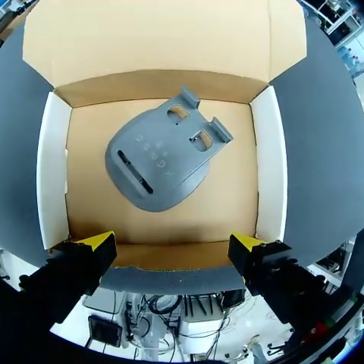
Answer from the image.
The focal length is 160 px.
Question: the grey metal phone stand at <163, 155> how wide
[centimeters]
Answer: about 8.9 cm

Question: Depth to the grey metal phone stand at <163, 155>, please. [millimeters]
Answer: about 116 mm

